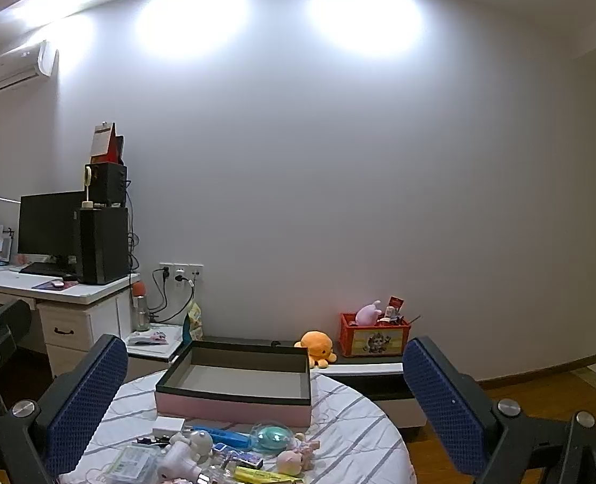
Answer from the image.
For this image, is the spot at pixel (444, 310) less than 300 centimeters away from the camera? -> Yep
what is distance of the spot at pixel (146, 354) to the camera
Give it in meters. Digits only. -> 1.279
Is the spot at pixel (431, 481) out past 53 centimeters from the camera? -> Yep
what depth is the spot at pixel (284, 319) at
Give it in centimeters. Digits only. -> 167.7
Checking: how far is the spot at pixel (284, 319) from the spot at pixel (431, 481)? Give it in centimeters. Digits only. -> 109.4
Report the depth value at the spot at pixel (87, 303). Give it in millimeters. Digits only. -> 1119
